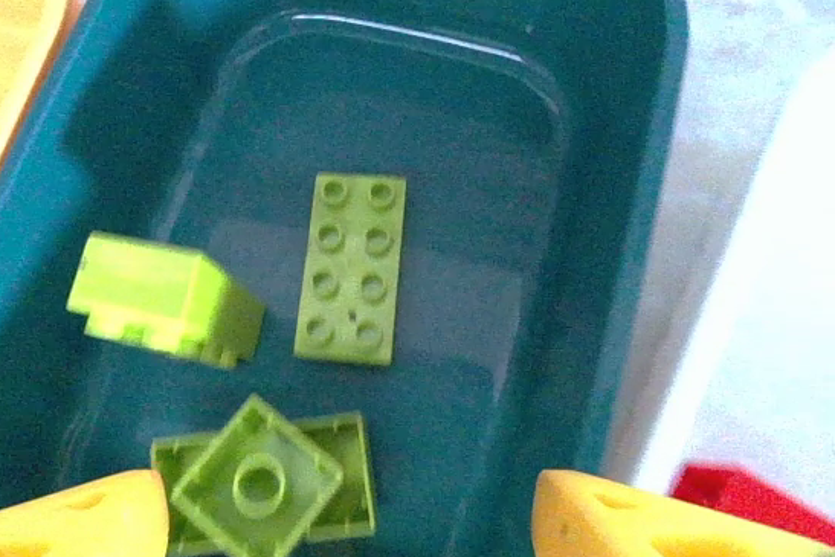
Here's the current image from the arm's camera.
In the camera image, does the lime green lego seen at column 157, row 298 fail to be on the gripper's right? Answer: yes
If a conveyor moved the lime green lego seen at column 157, row 298 sideways until it reached the gripper, would it carry the lime green lego seen at column 157, row 298 left or right in the camera image? Answer: right
